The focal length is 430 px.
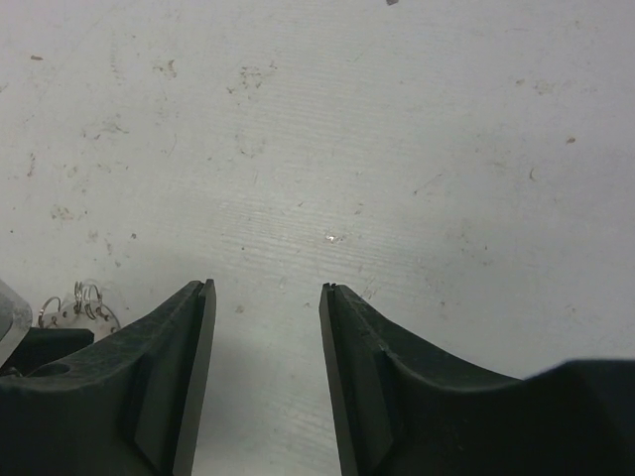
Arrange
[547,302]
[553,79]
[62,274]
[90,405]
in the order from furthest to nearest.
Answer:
[62,274], [553,79], [547,302], [90,405]

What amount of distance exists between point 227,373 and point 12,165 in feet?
0.786

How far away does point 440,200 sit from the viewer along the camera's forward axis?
0.266 meters

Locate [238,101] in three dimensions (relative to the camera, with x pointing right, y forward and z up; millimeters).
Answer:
(-56, 297, 95)

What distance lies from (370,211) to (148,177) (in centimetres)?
15.8

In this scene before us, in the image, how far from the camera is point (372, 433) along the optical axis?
0.266 ft

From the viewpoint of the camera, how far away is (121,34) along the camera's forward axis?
12.69 inches

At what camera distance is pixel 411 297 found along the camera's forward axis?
25.8 cm

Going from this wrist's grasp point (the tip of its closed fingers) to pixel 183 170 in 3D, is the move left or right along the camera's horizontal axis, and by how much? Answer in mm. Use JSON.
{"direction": "left", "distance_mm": 76}

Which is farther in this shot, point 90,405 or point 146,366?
point 146,366

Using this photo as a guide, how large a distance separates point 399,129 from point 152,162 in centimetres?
17.1

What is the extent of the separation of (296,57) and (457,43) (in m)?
0.105

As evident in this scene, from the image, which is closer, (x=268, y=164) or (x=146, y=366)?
(x=146, y=366)

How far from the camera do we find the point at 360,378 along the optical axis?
91 millimetres

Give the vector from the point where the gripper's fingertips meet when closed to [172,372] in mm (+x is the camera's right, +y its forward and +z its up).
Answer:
(-13, -59, -11)

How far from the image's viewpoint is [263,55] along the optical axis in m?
0.301

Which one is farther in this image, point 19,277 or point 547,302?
point 19,277

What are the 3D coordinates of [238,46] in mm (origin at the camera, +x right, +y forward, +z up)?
(-57, 305, 138)

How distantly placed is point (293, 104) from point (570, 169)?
17.1cm

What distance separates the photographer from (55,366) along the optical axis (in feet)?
0.234

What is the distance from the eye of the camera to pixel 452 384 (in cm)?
6.4

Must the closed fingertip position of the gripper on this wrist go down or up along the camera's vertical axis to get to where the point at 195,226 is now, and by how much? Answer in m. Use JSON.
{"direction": "up", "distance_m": 0.026}

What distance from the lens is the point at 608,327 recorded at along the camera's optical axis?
24.2cm

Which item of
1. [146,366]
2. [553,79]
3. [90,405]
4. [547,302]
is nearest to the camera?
[90,405]

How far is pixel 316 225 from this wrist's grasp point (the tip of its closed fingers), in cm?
12.9

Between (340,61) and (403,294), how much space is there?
15.8 cm

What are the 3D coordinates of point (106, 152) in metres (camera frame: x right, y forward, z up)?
(-0.157, 0.306, 0.064)
